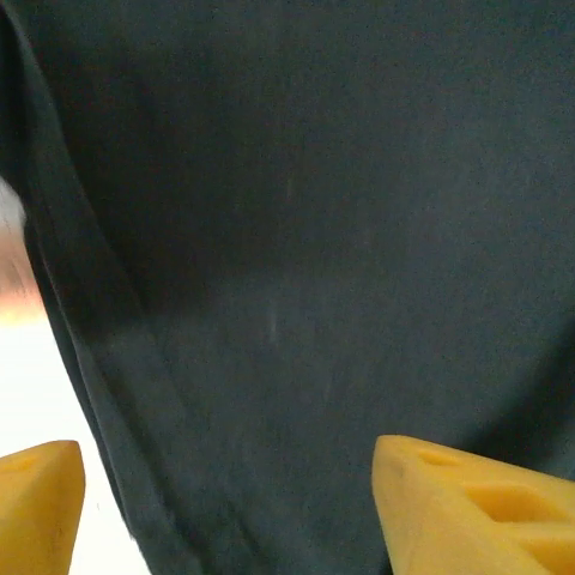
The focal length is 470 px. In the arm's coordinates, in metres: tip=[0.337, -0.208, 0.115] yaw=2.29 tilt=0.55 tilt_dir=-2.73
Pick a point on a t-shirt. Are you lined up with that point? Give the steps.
T-shirt: pixel (313, 230)
Where the gripper would land: (184, 391)
Offset right in the image: about 0.054 m
Offset up in the image: about 0.065 m
Image right, in the arm's axes = (cos(yaw), sin(yaw)) = (cos(2.29), sin(2.29)) = (-0.659, 0.752)
Image up, in the arm's axes = (-sin(yaw), cos(yaw)) = (-0.752, -0.659)
Move = offset right * image right + offset up * image up = 0.054 * (-0.659, 0.752) + 0.065 * (-0.752, -0.659) = (-0.084, -0.002) m
New position = tip + move = (0.337, -0.208) + (-0.084, -0.002) = (0.253, -0.210) m
Length of the move = sqrt((-0.084)^2 + (-0.002)^2) = 0.084 m
Lined up (within 0.02 m)? 0.084 >= 0.02, so no
